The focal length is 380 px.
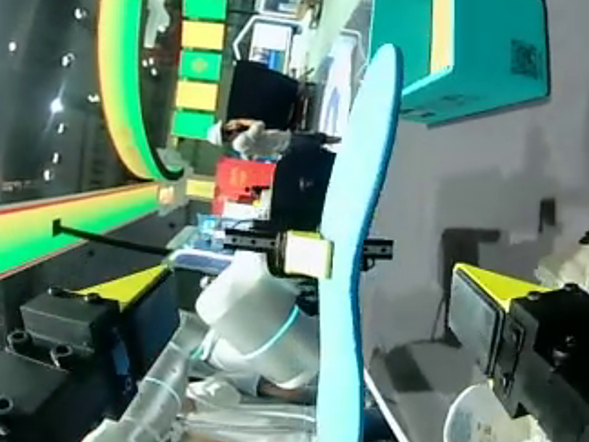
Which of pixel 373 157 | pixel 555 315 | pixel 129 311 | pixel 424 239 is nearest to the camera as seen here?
pixel 555 315

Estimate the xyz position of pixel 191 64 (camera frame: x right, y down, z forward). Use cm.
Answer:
(-200.9, -291.2, 675.7)

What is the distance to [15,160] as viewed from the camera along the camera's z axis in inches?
210.05

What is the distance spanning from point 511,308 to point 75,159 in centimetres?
826.0

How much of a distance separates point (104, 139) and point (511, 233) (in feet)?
27.873

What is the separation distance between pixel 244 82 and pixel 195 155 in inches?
90.17

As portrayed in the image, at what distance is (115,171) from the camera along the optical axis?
26.111ft

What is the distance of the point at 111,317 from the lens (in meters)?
0.082

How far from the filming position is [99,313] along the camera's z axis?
78 millimetres

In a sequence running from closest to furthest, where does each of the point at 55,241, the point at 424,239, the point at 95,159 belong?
the point at 424,239 → the point at 55,241 → the point at 95,159

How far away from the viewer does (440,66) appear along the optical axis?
661 millimetres

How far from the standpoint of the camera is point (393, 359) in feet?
2.602

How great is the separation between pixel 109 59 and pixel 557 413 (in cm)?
787.9

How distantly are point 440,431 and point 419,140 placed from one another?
0.575 metres

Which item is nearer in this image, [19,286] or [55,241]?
[19,286]

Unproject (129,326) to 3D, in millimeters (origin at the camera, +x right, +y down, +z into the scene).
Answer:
(-41, 29, 90)

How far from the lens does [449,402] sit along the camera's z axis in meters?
0.530

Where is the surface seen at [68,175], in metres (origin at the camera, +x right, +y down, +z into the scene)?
(-4.581, -0.688, 6.835)

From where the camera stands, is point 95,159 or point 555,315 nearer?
point 555,315

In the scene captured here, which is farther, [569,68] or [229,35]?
[229,35]

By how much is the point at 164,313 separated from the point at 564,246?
395 mm

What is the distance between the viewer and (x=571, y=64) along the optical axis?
1.045 ft

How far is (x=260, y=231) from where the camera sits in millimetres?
309
